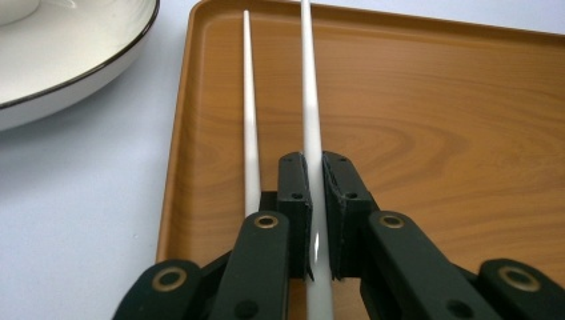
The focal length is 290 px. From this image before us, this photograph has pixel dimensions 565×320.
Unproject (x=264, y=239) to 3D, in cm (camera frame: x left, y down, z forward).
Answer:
(0.4, 1.8, 6.4)

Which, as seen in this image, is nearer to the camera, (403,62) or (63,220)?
(63,220)

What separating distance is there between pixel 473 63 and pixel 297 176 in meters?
0.22

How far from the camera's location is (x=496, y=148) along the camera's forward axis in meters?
0.17

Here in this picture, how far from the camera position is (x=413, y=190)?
13.7 cm

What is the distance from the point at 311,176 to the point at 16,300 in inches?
3.87

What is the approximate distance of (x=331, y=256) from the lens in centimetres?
8.2

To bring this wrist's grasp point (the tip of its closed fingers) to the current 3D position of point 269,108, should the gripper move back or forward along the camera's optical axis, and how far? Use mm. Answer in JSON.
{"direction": "forward", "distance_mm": 40}

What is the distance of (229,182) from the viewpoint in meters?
0.12

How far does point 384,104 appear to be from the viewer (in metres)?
0.17

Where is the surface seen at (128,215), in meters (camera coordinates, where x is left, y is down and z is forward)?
(0.059, 0.021, 0.109)

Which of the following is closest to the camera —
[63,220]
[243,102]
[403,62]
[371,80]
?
[63,220]

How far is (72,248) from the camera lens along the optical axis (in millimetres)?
99

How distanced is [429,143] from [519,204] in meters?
0.05

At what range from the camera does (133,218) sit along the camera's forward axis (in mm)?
109

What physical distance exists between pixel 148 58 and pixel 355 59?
132mm

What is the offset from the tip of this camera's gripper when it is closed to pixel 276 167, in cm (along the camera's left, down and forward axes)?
(1.2, -0.4, 1.8)

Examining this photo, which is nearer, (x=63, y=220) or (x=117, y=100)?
(x=63, y=220)

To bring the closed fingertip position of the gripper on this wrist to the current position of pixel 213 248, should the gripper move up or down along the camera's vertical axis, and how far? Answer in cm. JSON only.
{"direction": "down", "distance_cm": 2.4}

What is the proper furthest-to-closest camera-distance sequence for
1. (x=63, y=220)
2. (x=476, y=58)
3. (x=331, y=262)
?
(x=476, y=58) → (x=63, y=220) → (x=331, y=262)

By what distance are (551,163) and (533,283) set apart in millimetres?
159

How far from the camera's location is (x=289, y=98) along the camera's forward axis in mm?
162

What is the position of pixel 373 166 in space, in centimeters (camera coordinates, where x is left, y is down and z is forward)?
(-4.5, 0.3, 14.2)

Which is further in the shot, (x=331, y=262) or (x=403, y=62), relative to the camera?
(x=403, y=62)

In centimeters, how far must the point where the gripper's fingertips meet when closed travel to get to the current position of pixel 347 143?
4.5

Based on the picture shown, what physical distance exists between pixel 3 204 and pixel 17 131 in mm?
36

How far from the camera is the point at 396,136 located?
15.8 cm
